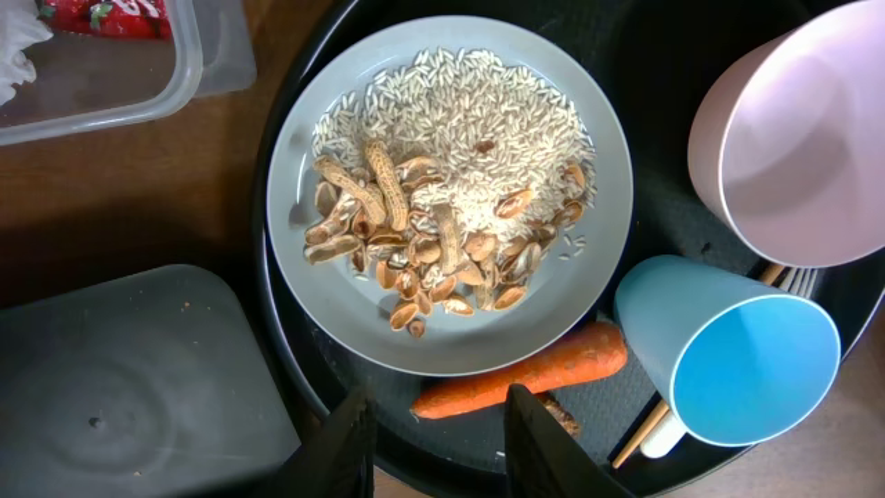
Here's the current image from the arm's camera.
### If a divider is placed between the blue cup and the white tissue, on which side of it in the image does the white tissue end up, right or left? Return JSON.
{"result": "left"}

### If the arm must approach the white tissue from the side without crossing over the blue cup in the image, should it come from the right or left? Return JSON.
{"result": "left"}

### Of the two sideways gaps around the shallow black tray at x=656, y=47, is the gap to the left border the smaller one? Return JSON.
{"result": "no"}

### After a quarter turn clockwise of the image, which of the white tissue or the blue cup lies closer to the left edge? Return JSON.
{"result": "the blue cup"}

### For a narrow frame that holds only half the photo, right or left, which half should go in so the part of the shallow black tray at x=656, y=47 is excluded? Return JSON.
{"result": "left"}

